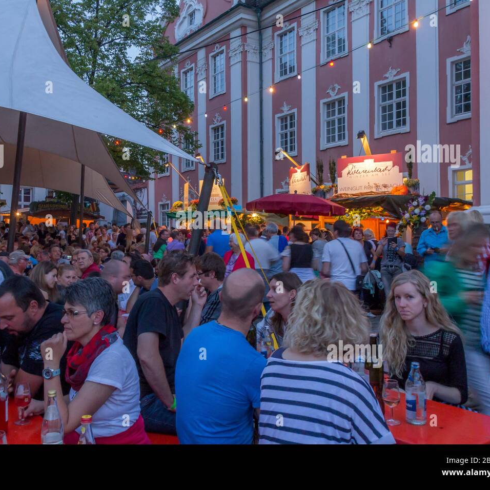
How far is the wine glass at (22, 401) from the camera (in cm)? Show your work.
Edges: (22, 383), (22, 425)
Actual span ≈ 24.5 cm
Apparent span = 425 − 383 = 42 px
Focal length ≈ 500 px
Distance from the camera = focal length × actual span / apparent span = 500 × 24.5 / 42 = 291.7 cm
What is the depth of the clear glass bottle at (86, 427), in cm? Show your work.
Edges: (86, 414), (86, 444)
Actual span ≈ 14.1 cm
Apparent span = 444 − 414 = 30 px
Distance from the camera = focal length × actual span / apparent span = 500 × 14.1 / 30 = 235.0 cm
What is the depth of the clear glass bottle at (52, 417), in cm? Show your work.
Edges: (52, 390), (52, 444)
Actual span ≈ 25.4 cm
Apparent span = 444 − 390 = 54 px
Distance from the camera = focal length × actual span / apparent span = 500 × 25.4 / 54 = 235.2 cm
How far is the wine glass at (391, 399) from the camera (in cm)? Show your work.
Edges: (391, 379), (391, 425)
Actual span ≈ 27.2 cm
Apparent span = 425 − 379 = 46 px
Distance from the camera = focal length × actual span / apparent span = 500 × 27.2 / 46 = 295.7 cm
